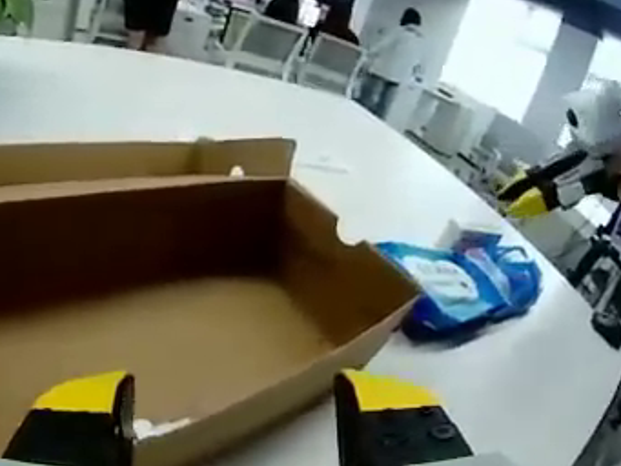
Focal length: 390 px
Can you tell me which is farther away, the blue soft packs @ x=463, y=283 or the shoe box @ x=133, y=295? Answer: the blue soft packs
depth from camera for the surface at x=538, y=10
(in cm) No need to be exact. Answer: 403 cm
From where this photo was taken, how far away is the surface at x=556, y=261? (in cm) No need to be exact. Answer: 242 cm
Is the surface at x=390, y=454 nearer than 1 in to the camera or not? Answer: no
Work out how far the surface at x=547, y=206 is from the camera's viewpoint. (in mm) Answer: 375 mm
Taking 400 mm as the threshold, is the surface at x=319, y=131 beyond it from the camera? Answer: yes
